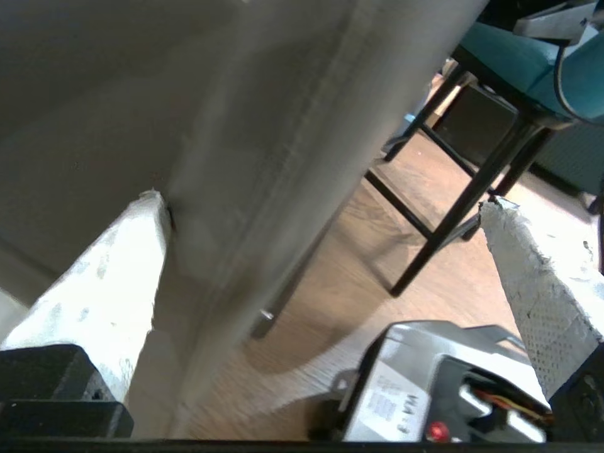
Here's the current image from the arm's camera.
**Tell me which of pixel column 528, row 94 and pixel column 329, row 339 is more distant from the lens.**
pixel column 329, row 339

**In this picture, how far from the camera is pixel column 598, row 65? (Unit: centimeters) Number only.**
60.5

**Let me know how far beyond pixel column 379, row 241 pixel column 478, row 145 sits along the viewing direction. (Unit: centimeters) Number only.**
34.9

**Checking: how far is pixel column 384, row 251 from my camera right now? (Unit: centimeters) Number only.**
115.5

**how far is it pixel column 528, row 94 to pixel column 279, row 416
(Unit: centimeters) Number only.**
71.1

